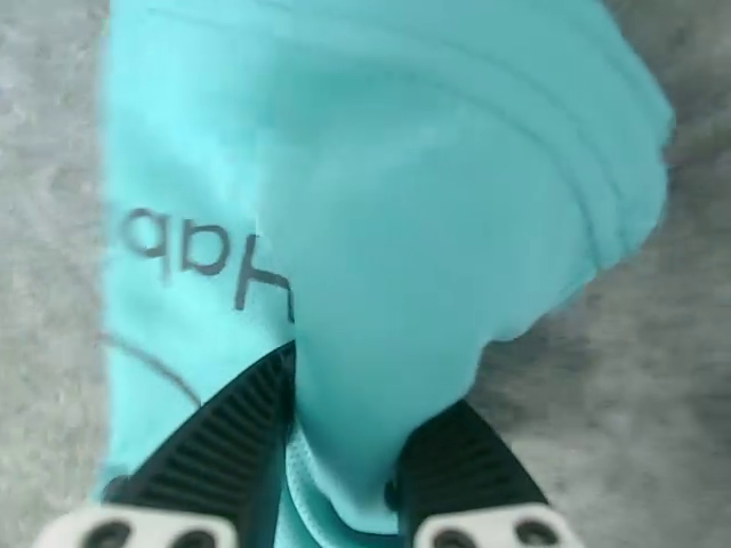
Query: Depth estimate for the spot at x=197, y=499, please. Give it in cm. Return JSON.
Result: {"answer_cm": 8.1}
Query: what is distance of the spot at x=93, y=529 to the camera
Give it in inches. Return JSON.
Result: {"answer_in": 2.8}
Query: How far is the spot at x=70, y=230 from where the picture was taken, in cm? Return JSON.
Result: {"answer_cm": 15.3}
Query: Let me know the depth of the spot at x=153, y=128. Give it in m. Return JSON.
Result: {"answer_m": 0.131}
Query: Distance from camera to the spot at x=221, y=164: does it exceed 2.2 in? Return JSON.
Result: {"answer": true}
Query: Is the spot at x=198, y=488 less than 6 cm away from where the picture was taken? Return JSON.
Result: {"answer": false}
